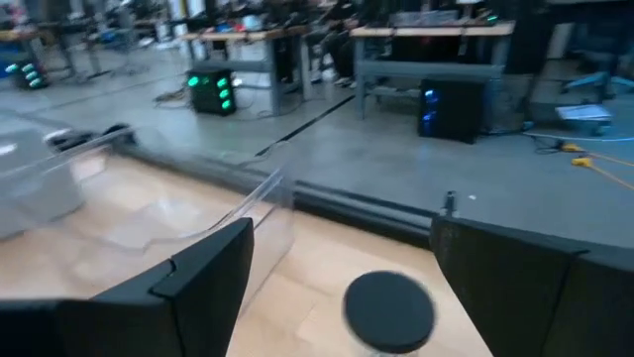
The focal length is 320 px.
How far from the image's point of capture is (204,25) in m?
3.71

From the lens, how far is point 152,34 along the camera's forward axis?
5.14 meters

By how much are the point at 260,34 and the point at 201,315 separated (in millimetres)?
3369

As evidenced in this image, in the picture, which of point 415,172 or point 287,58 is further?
point 287,58

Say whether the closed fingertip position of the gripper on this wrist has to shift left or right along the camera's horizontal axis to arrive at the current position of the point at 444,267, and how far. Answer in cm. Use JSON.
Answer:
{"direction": "right", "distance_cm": 2.9}

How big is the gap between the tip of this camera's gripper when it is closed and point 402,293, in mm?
80

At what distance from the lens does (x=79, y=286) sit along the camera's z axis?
0.32 metres

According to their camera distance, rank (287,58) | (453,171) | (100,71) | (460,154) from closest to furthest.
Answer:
(453,171) < (460,154) < (287,58) < (100,71)

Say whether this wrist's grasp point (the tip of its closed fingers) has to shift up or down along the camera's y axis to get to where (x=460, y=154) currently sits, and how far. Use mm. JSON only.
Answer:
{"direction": "up", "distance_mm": 193}

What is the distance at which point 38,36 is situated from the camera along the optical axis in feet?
15.66

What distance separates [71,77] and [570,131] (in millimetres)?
6698

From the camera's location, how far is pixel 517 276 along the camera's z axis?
2.70 inches

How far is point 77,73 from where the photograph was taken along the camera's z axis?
5188mm

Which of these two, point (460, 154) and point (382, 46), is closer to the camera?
point (460, 154)

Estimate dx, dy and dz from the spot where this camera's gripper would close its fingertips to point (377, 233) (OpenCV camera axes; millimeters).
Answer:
(59, 45, 255)

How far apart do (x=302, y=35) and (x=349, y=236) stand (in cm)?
356.3

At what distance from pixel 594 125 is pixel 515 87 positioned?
2.184ft

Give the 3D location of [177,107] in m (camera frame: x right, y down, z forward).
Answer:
(-1.696, -0.853, 3.936)

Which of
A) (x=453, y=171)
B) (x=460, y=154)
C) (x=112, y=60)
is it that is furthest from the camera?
(x=112, y=60)

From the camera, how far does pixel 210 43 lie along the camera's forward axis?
147.40 inches

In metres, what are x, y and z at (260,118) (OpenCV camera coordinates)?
(-0.601, -0.629, 3.452)

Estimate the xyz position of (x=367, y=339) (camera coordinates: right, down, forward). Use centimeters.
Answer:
(2.3, 7.4, 14.7)

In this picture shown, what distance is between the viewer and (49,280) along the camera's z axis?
1.094 ft

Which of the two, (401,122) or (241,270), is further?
(401,122)

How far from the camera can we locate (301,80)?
12.302 ft

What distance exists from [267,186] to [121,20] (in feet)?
20.01

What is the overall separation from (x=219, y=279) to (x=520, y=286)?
0.07m
